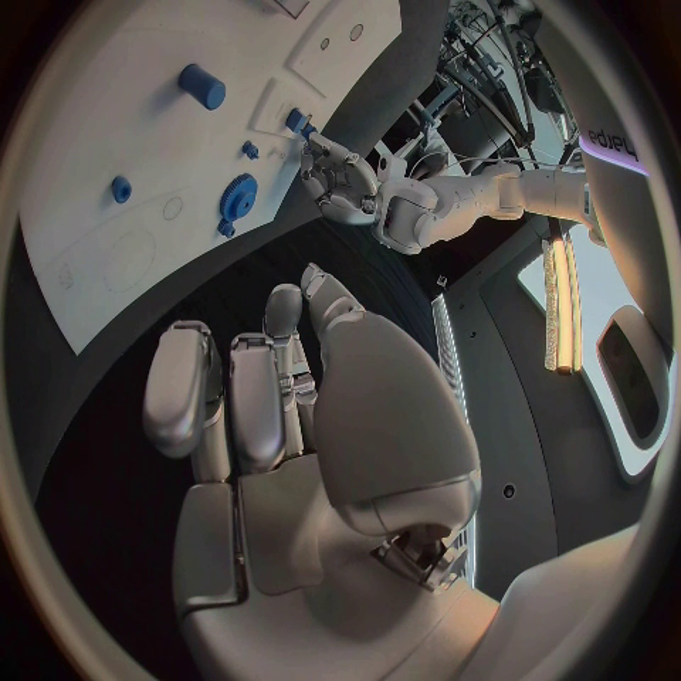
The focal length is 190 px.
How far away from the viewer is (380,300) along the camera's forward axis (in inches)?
67.31

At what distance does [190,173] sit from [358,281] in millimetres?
1458

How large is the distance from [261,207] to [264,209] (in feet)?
0.05

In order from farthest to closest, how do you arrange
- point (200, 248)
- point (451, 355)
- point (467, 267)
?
point (467, 267) → point (451, 355) → point (200, 248)

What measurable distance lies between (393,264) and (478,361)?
1.42 metres

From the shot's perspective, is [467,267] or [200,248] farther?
[467,267]

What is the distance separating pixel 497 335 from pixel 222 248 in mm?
2283

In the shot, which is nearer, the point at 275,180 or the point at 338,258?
the point at 275,180

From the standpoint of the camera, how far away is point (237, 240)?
13.21 inches

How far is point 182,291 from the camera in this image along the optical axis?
10.44 inches

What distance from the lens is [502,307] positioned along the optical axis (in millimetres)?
1655

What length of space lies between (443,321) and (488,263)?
1.02 meters

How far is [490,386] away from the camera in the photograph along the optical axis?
4.581 ft

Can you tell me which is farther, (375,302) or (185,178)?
(375,302)

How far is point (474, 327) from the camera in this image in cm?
188.4

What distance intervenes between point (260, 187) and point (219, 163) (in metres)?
0.11

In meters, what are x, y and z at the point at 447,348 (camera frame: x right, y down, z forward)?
(1.379, 0.074, 2.114)

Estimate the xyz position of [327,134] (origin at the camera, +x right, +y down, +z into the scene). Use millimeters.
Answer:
(-15, -316, 285)

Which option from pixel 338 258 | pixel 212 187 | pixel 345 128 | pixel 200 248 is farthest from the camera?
pixel 338 258

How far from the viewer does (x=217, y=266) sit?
0.33m

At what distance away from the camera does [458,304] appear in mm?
2300

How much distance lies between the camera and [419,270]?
9.623ft

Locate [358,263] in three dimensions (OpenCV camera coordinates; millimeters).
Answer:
(207, -552, 1643)
